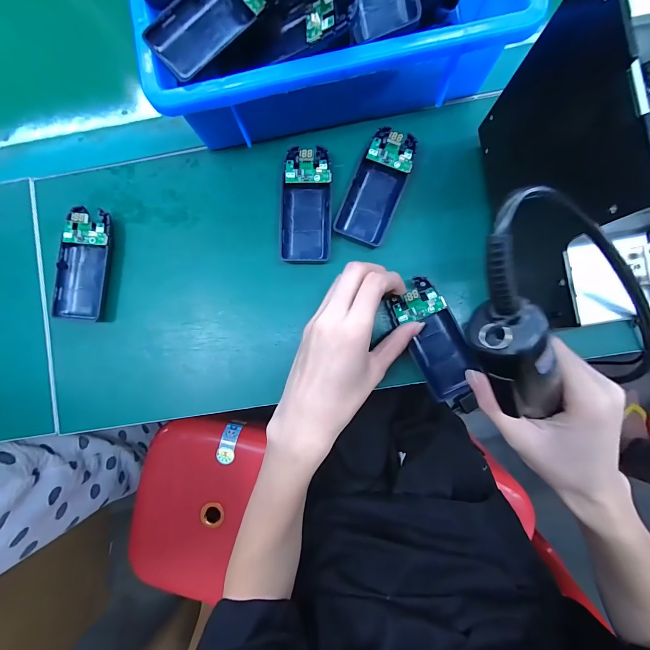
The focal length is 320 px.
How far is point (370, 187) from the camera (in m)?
0.269
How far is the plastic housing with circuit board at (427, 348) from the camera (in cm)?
27.1
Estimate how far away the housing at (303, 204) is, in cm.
28.5
